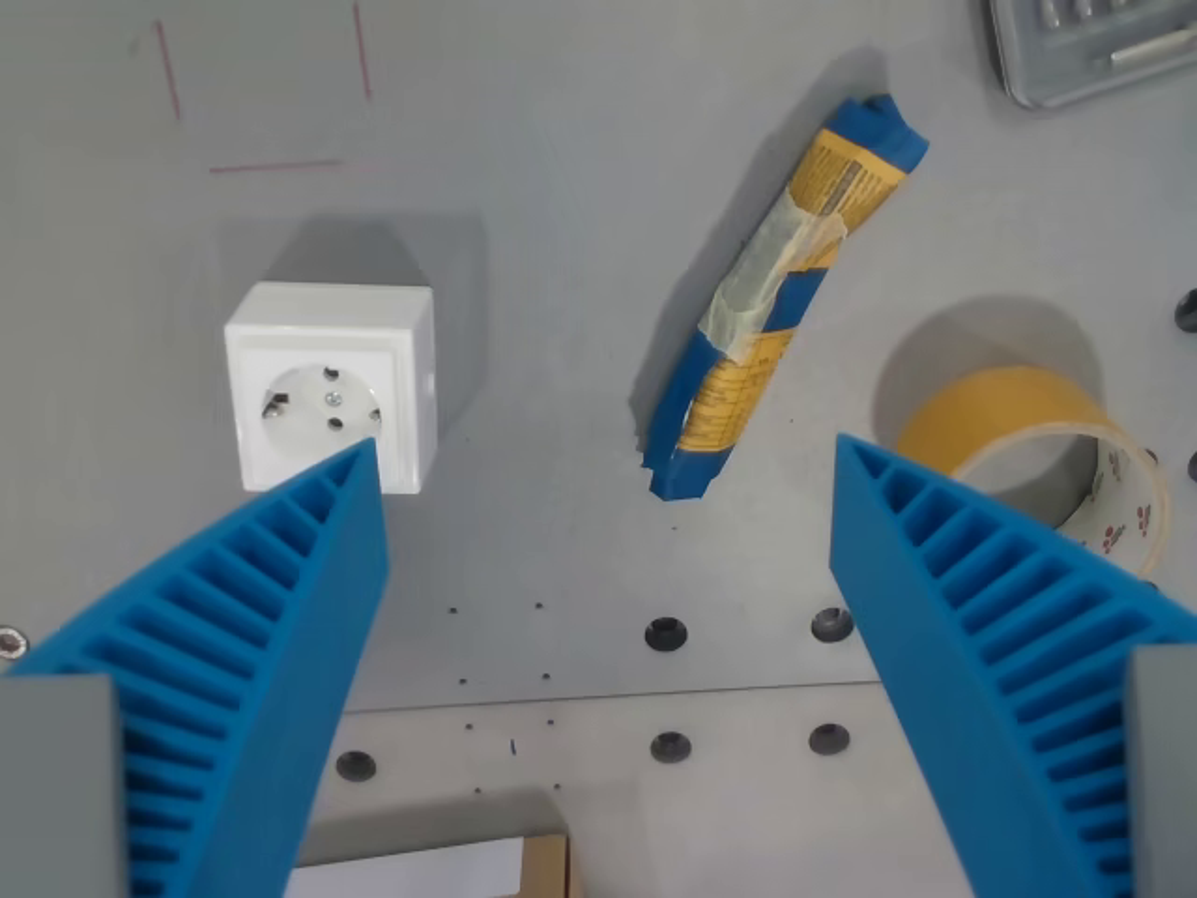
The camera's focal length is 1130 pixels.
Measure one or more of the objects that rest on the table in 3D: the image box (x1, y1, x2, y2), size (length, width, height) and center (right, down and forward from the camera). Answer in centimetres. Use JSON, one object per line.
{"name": "white power socket", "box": [224, 281, 438, 494], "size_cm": [6.4, 6.2, 5.1], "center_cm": [-9.1, -2.4, 40.3]}

